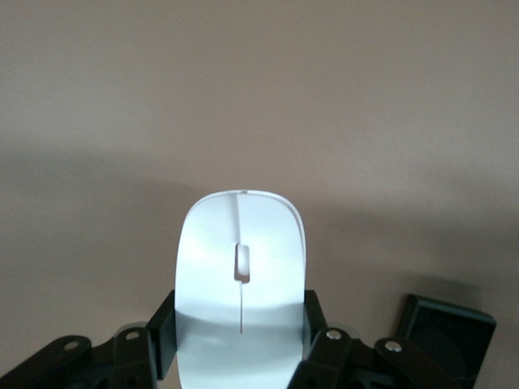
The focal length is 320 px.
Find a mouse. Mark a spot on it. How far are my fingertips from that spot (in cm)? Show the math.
Where the fingertips would meet: pixel (242, 316), depth ≈ 16.4 cm
Mouse: pixel (240, 271), depth ≈ 13.7 cm
Ahead = object depth - fingertip depth = 13.7 - 16.4 = -2.7 cm
Right of the fingertips ≈ 0.1 cm
Down from the fingertips ≈ -3.0 cm
Distance = √(ahead² + right² + down²) = √((-2.7)² + 0.1² + (-3.0)²) = 4.0 cm
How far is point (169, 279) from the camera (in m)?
0.26
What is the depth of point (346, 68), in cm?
24.6
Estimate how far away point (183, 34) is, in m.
0.24
